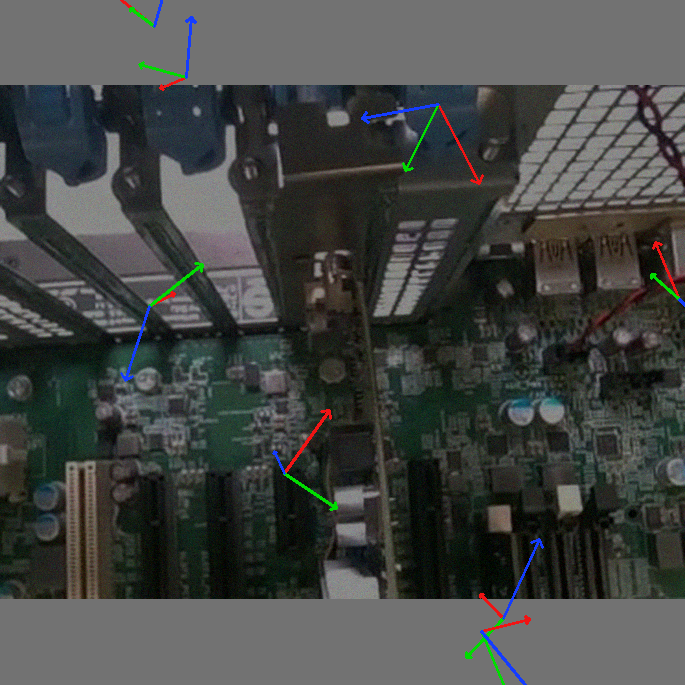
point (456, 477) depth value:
22.3 cm
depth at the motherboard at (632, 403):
22.9 cm
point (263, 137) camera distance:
12.5 cm
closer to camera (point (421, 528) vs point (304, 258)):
Point (304, 258)
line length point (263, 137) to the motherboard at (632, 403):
15.6 cm
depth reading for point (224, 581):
21.4 cm
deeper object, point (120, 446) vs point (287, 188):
Point (120, 446)
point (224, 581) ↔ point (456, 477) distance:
7.7 cm
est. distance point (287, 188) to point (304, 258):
3.7 cm
